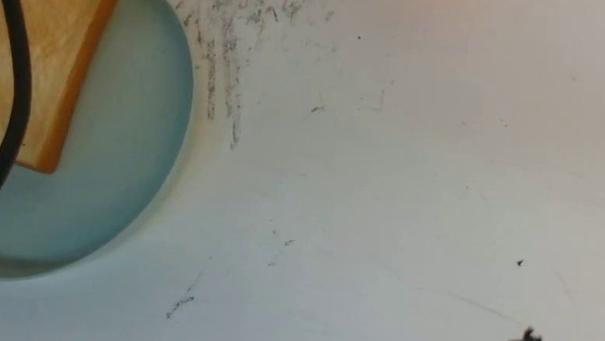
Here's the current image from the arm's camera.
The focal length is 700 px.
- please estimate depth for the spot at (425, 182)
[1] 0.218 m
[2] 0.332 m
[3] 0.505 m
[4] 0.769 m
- 2
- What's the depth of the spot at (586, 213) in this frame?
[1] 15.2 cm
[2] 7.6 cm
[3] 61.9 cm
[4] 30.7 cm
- 4
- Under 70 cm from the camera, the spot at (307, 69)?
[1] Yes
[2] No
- 1
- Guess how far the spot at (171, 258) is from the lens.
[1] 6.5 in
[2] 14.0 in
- 2
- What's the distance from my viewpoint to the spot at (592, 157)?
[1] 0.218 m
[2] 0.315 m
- 2
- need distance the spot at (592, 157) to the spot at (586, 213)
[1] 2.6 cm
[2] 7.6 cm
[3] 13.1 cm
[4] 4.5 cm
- 1
